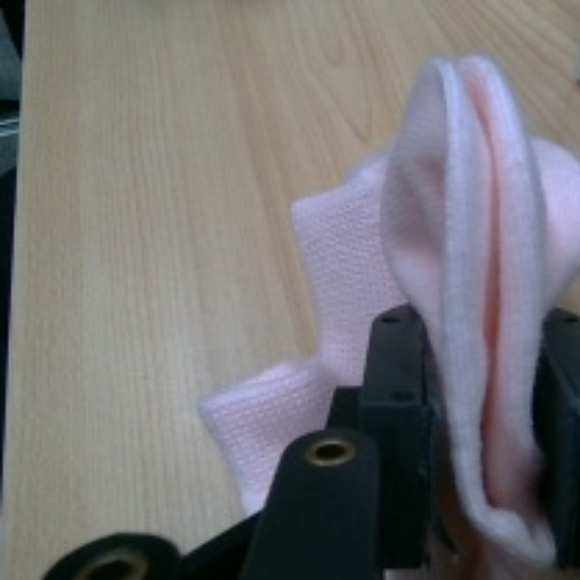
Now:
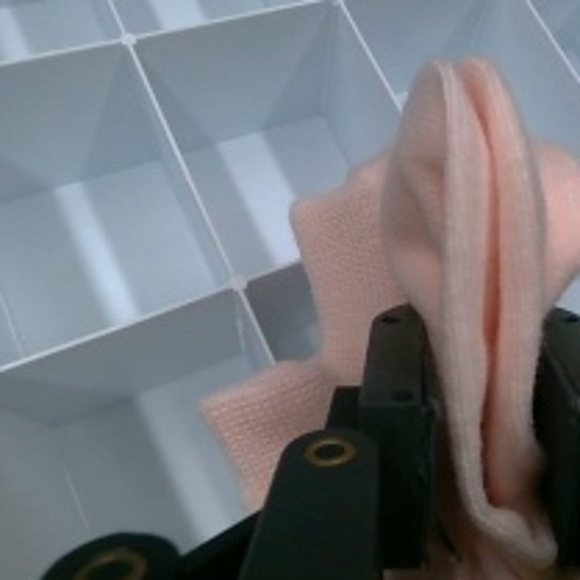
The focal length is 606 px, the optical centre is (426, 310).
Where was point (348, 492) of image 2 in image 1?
on the gripper
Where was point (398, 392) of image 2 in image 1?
on the gripper
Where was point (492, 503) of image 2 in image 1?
moved
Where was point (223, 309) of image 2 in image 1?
moved
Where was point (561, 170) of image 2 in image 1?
moved
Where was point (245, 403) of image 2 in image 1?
moved
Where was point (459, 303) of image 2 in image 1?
moved
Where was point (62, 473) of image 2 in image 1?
out of view
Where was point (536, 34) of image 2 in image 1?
out of view
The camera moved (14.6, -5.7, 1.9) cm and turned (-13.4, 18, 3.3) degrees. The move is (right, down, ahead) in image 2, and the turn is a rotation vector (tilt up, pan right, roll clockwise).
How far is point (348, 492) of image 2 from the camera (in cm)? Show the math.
In image 1: it moves with the camera, so can't triangulate
Depth by eye: about 6.0 cm
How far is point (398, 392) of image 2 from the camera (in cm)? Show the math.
In image 1: it moves with the camera, so can't triangulate
Depth by eye: about 7.6 cm
